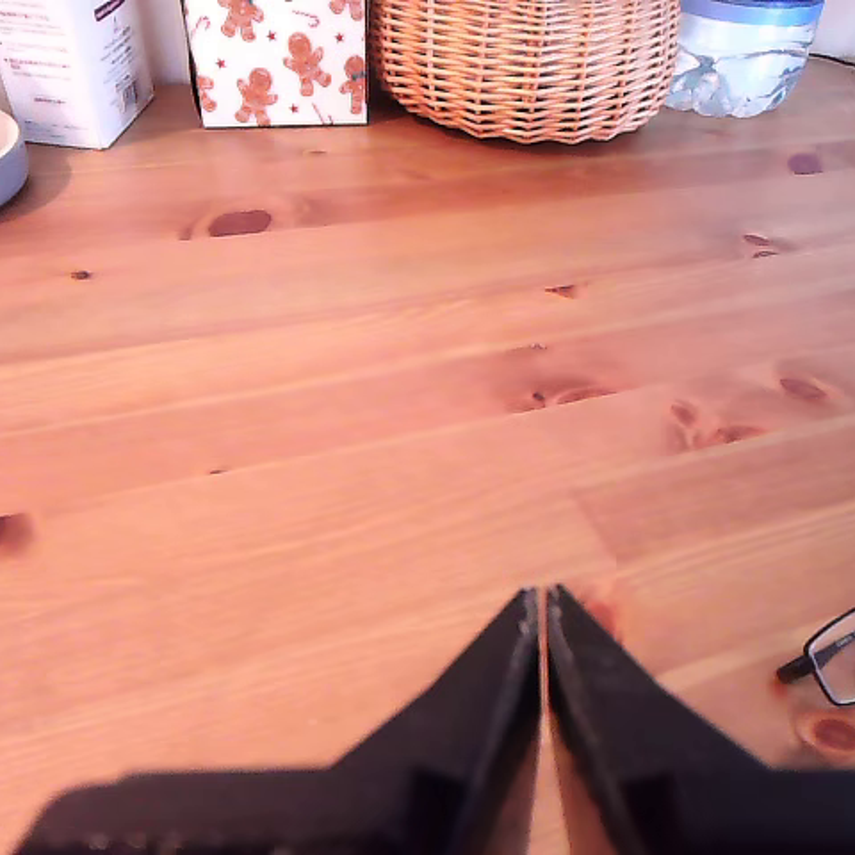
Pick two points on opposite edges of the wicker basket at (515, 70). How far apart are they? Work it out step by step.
Real size ~ 18.7 cm
Edges: (376, 71), (672, 71)
Size in the image = 672 - 376 = 296 px
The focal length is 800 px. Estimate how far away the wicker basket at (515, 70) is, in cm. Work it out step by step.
Distance from the camera = focal length * real size / size in the image = 800 * 18.7 / 296 = 50.5 cm
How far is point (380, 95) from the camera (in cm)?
54.0
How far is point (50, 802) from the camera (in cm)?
21.9
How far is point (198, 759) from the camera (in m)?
0.229
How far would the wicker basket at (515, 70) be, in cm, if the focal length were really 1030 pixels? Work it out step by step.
Distance from the camera = focal length * real size / size in the image = 1030 * 18.7 / 296 = 65.1 cm
